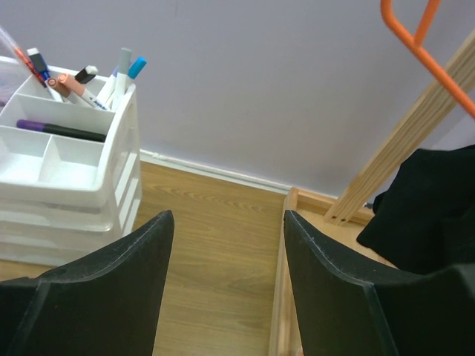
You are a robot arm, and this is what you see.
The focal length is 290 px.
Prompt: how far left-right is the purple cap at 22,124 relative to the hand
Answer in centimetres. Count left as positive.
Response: 27.0

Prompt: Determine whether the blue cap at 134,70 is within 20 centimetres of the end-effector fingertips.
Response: nope

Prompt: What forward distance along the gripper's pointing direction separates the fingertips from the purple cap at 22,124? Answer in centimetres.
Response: 21.2

